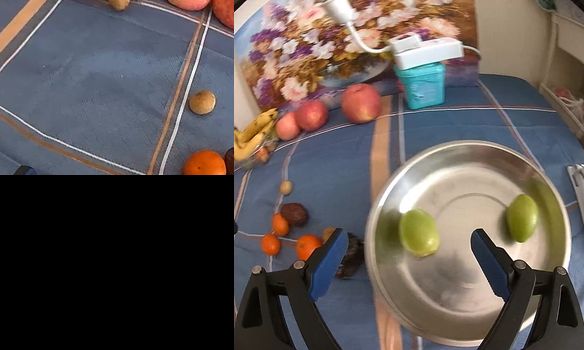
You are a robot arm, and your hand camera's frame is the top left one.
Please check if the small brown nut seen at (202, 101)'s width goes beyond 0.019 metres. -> yes
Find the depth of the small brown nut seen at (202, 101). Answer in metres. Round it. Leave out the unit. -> 0.23
